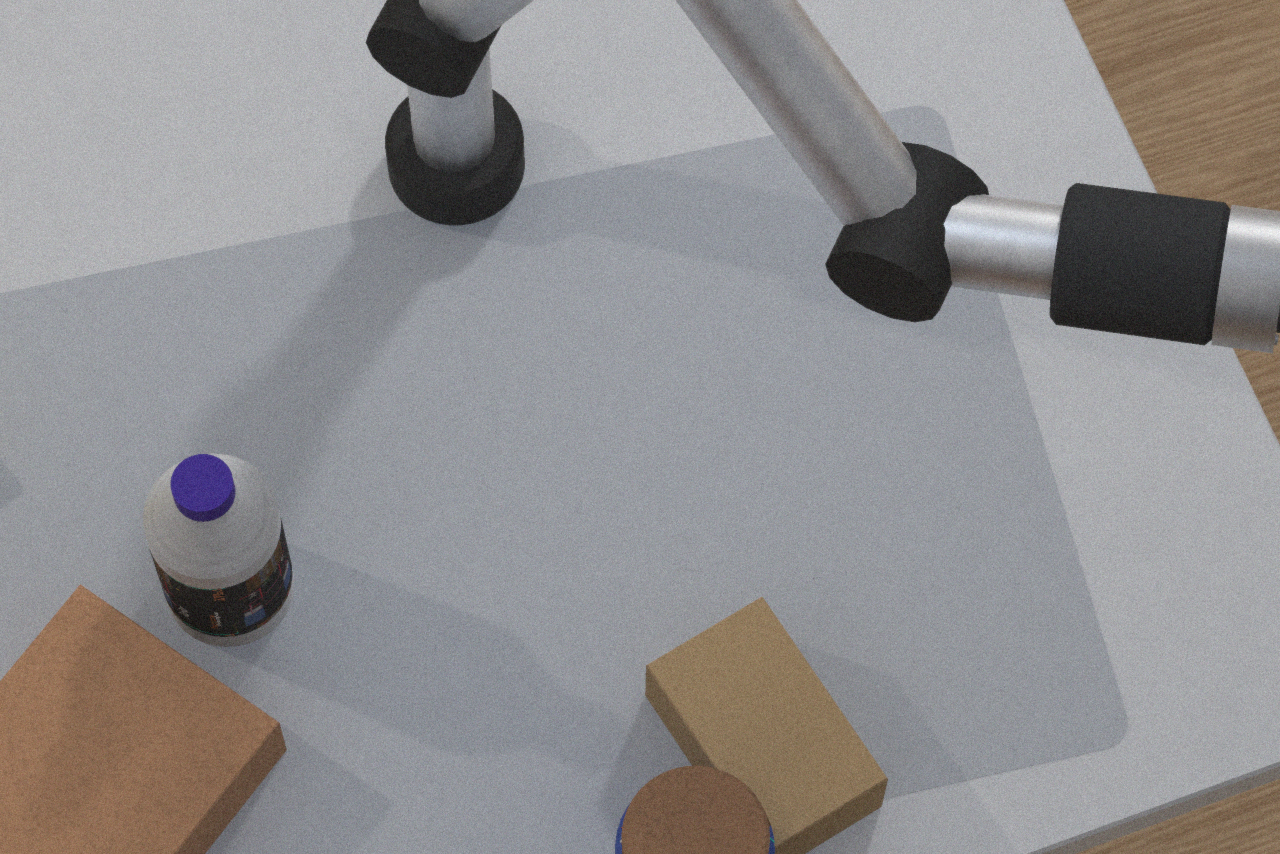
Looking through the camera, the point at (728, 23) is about 5 feet away.
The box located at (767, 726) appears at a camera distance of 6 feet.
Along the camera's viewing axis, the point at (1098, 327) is 5 feet out.
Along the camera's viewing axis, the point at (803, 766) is 6 feet out.
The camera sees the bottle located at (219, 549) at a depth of 6 feet.
